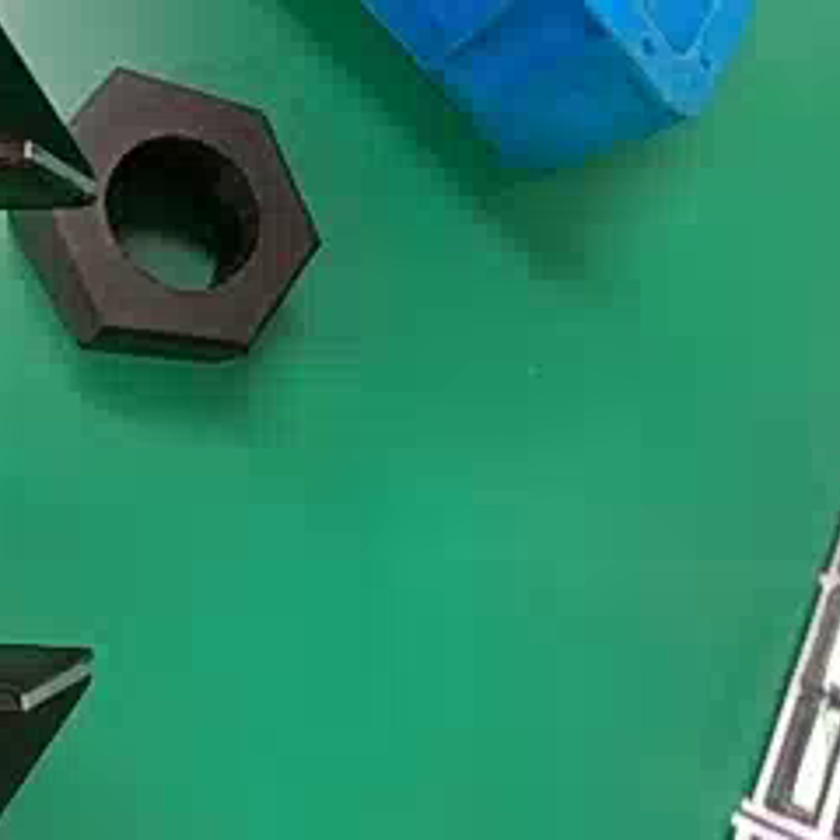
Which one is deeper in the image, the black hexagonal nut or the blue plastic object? the blue plastic object
